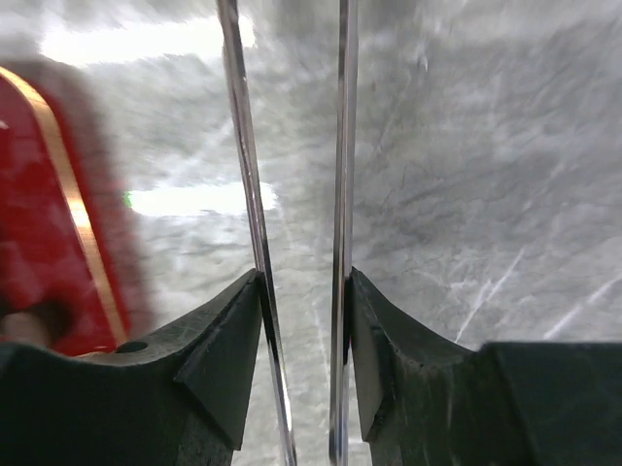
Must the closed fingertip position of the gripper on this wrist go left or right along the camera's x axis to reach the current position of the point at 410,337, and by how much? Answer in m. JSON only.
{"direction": "right", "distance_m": 0.025}

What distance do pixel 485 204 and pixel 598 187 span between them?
0.165ft

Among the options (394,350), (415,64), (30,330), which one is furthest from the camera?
(30,330)

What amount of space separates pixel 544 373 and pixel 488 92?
0.15 metres

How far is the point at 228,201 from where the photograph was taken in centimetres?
18.8

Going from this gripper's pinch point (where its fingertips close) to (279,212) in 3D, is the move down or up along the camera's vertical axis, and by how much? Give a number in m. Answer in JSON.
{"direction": "up", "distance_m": 0.028}

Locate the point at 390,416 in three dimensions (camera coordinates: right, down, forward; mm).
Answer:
(12, 30, 61)

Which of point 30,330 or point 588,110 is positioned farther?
point 30,330

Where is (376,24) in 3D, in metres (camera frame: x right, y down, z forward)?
(0.023, -0.083, 0.153)

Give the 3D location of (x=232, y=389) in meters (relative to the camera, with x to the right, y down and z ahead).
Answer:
(-0.022, 0.041, 0.099)

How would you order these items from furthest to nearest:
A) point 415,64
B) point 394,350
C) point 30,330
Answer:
point 30,330 > point 415,64 > point 394,350

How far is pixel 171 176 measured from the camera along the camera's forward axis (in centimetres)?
18.4

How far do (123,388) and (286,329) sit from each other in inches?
6.75

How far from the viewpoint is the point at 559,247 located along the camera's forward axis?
0.18 m

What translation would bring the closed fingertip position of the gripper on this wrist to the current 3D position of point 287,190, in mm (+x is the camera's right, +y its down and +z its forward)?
(-10, -38, 34)

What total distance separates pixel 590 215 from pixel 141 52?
0.709 feet

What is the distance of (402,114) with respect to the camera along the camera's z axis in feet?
0.55

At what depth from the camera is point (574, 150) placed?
16.7 centimetres

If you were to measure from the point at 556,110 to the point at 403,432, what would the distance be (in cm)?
15.7

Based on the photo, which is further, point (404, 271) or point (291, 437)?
point (291, 437)

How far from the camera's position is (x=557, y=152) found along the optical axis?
0.17 metres

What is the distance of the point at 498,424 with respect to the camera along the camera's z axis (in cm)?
3.3

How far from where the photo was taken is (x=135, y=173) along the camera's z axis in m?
0.18

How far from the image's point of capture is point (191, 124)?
6.85 inches

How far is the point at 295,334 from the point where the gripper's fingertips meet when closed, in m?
0.08

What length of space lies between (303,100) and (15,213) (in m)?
0.16

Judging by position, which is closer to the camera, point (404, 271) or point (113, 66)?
point (113, 66)
